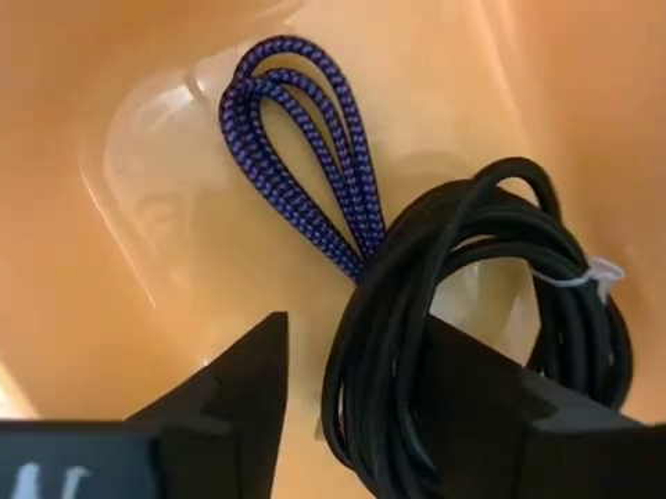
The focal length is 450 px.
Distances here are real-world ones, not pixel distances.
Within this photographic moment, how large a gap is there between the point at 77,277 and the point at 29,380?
0.093 feet

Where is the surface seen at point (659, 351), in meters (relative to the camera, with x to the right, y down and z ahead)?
(0.083, 0.026, 0.120)

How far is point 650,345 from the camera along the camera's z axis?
4.79 inches

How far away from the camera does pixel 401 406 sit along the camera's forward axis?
0.321 ft

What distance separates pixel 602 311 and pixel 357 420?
0.07 metres

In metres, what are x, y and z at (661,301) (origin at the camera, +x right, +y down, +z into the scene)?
(0.079, 0.013, 0.113)

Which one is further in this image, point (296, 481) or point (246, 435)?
point (296, 481)

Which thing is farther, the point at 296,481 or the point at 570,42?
the point at 296,481

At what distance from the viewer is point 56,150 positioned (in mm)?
99

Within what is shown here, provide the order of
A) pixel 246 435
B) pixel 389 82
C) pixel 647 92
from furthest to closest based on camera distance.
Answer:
pixel 389 82 > pixel 647 92 > pixel 246 435

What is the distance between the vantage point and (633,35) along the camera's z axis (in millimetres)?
93

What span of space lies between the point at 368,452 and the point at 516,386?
0.149ft

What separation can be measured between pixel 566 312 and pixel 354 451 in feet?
0.20

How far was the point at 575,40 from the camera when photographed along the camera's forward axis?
0.10 meters

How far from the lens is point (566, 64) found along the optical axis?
0.11m

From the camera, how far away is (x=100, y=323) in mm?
99

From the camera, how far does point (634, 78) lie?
0.10m
